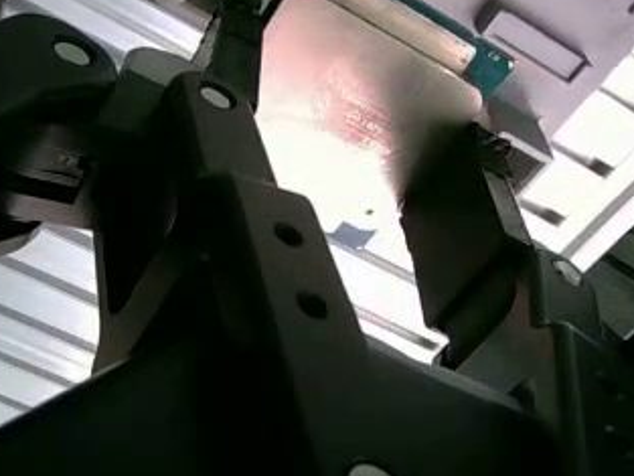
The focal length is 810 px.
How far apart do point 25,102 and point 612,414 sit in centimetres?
7.4

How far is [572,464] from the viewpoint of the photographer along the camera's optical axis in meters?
0.08

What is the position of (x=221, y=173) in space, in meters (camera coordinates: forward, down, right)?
(0.091, -0.007, -0.011)

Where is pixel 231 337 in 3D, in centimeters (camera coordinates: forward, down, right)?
(7.7, 0.9, -0.8)

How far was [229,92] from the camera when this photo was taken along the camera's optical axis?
11.0cm

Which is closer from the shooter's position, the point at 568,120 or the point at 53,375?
the point at 568,120

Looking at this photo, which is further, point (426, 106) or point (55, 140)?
point (426, 106)

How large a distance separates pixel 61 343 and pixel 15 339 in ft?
0.10

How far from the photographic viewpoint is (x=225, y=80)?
0.12 meters

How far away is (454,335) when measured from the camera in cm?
13.1

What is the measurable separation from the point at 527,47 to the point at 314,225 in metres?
0.32

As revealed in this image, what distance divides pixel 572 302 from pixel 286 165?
6.1cm

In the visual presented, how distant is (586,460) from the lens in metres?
0.08

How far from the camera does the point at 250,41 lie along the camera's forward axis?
13.0cm

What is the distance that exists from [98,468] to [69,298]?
1.510ft

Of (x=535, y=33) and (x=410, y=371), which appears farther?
(x=535, y=33)

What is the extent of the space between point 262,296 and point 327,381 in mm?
10

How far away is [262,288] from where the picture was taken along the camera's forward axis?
7.7 cm

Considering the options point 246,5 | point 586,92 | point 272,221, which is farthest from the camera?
point 586,92

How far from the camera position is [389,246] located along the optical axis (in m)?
0.48

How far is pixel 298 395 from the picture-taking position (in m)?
0.07

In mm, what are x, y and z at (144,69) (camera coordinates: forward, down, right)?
(115, -24, -25)

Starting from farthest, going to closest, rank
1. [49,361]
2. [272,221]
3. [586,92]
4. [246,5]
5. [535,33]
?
[49,361] → [586,92] → [535,33] → [246,5] → [272,221]
